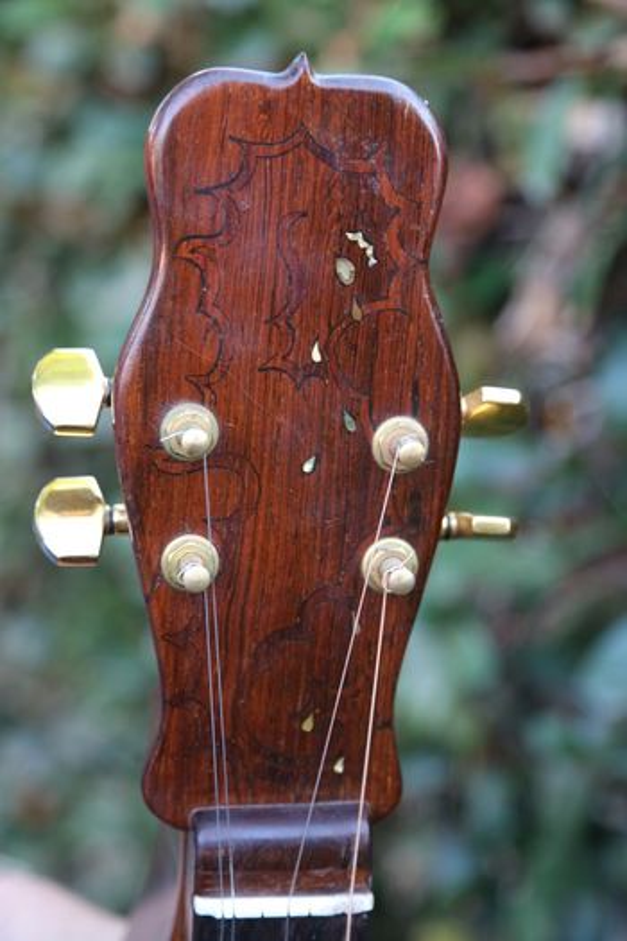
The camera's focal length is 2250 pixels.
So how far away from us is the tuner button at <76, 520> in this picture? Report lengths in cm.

40.3 centimetres

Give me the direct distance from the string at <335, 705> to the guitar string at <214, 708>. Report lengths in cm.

2.2 centimetres

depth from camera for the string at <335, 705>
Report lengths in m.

0.415 metres

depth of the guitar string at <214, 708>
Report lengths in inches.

16.3 inches

